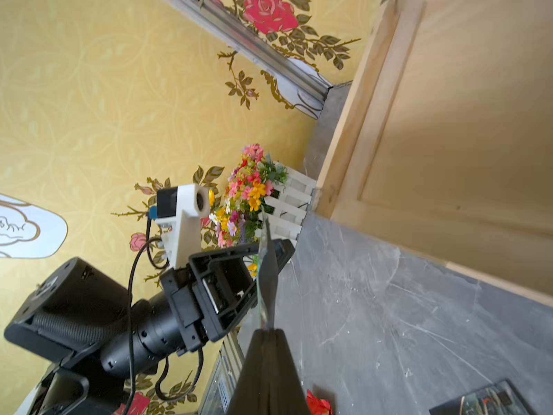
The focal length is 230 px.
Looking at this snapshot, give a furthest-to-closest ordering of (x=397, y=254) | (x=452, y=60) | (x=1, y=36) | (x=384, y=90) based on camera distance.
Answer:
(x=1, y=36) → (x=397, y=254) → (x=384, y=90) → (x=452, y=60)

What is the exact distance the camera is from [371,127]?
0.180 m

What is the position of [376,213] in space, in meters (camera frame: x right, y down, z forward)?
(0.064, 0.004, 0.154)

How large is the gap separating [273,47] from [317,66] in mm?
119

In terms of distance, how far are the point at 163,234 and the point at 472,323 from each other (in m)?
0.349

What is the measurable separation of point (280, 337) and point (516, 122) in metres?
0.137

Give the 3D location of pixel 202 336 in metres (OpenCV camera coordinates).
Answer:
(-0.061, 0.099, 0.189)

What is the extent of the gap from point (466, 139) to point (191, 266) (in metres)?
0.201

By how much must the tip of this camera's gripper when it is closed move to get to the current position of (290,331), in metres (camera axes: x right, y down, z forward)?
(0.033, 0.191, 0.398)

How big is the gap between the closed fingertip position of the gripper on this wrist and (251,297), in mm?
109

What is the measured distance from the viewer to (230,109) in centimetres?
60.2

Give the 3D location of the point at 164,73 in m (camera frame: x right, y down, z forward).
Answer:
(-0.256, -0.285, 0.518)

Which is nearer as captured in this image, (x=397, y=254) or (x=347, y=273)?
(x=397, y=254)

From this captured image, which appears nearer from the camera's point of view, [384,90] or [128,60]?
[384,90]

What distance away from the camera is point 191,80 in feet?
1.792

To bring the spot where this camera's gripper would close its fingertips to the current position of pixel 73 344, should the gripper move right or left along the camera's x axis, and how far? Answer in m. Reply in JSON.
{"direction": "left", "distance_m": 0.168}

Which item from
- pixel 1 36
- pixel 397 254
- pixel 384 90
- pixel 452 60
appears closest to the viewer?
pixel 452 60

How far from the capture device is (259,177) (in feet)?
1.595

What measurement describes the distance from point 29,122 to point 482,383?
0.785m

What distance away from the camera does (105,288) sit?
205 millimetres

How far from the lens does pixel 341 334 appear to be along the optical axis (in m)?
0.393

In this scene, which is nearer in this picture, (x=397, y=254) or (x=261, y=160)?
(x=397, y=254)

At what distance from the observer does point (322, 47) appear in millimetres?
521

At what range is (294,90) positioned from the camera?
667 mm

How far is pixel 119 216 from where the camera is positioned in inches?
20.80

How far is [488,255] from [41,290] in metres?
0.312

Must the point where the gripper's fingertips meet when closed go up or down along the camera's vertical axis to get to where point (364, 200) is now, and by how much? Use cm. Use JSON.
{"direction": "up", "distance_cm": 5.5}
